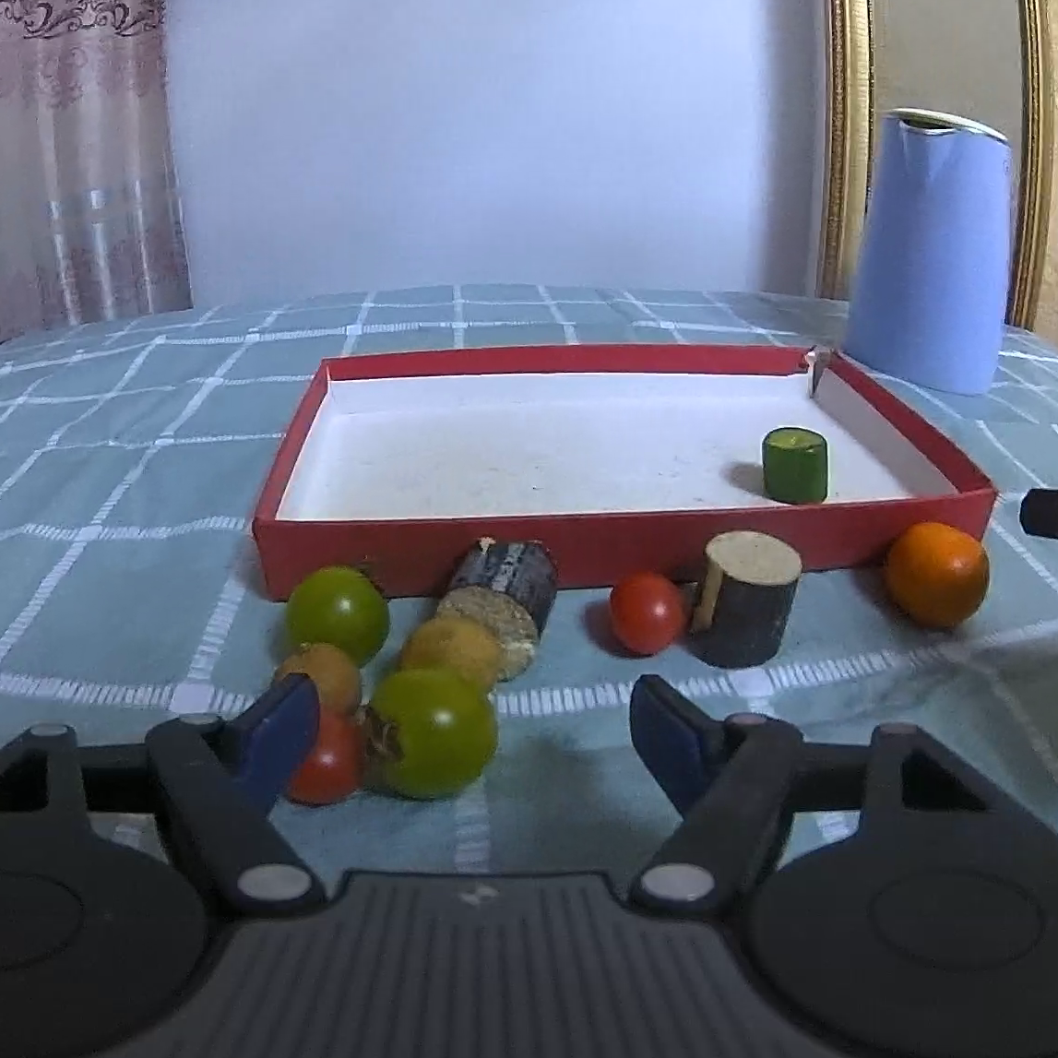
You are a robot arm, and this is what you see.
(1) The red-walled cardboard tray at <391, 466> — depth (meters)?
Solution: 0.338 m
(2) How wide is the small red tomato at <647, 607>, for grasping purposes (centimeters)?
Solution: 2.5 cm
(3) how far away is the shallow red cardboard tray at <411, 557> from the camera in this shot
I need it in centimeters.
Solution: 24.1 cm
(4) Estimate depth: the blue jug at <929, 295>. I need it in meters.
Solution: 0.441 m
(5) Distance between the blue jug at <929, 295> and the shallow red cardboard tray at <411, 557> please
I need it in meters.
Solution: 0.474 m
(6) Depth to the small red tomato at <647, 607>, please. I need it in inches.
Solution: 8.4 in
